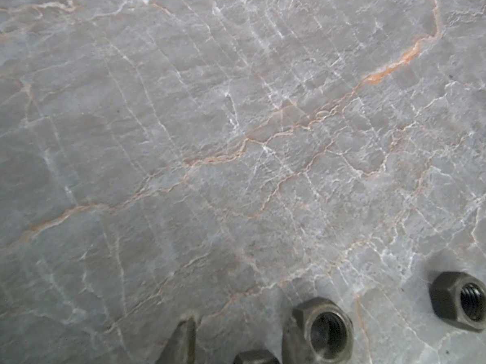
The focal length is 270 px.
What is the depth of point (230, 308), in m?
0.106
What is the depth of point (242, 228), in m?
0.116
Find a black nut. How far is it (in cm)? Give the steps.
Position in the image: (457, 291)
Edge pixels: (449, 323), (474, 277)
Apparent span = sqrt((474 - 449)^2 + (323 - 277)^2) = 52 px
Actual span ≈ 2.2 cm
Depth = focal length * actual span / apparent span = 270 * 2.2 / 52 = 11.4 cm
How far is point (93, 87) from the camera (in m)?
0.118
